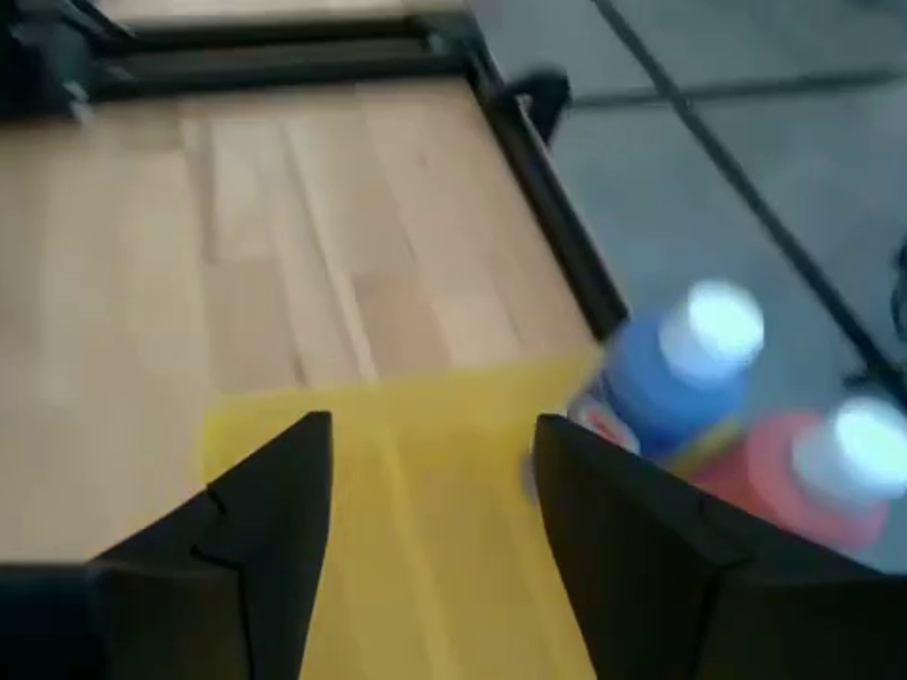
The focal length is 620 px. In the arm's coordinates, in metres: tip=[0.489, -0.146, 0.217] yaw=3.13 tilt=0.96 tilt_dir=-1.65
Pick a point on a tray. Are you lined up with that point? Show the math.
Tray: at (424, 492)
Where the gripper would land if lowered straight down: (359, 635)
Offset right in the picture ≈ 0.033 m
Offset up in the picture ≈ 0.071 m
Picture right, in the arm's axes = (cos(yaw), sin(yaw)) = (cos(3.13), sin(3.13)) = (-1.000, 0.012)
Picture up, in the arm's axes = (-sin(yaw), cos(yaw)) = (-0.012, -1.000)
Move = offset right * picture right + offset up * picture up = 0.033 * (-1.000, 0.012) + 0.071 * (-0.012, -1.000) = (-0.034, -0.071) m
Goal = tip + move = (0.489, -0.146) + (-0.034, -0.071) = (0.455, -0.217) m
Distance to move = sqrt((-0.034)^2 + (-0.071)^2) = 0.079 m
Lined up (within 0.02 m)? 0.079 >= 0.02, so no
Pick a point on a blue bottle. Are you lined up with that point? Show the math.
Blue bottle: at (677, 378)
Where the gripper would land if lowered straight down: (359, 635)
Offset right in the picture ≈ 0.103 m
Offset up in the picture ≈ 0.066 m
Picture right, in the arm's axes = (cos(yaw), sin(yaw)) = (cos(3.13), sin(3.13)) = (-1.000, 0.012)
Picture up, in the arm's axes = (-sin(yaw), cos(yaw)) = (-0.012, -1.000)
Move = offset right * picture right + offset up * picture up = 0.103 * (-1.000, 0.012) + 0.066 * (-0.012, -1.000) = (-0.104, -0.065) m
Goal = tip + move = (0.489, -0.146) + (-0.104, -0.065) = (0.385, -0.211) m
Distance to move = sqrt((-0.104)^2 + (-0.065)^2) = 0.123 m
Lined up (within 0.02 m)? 0.123 >= 0.02, so no
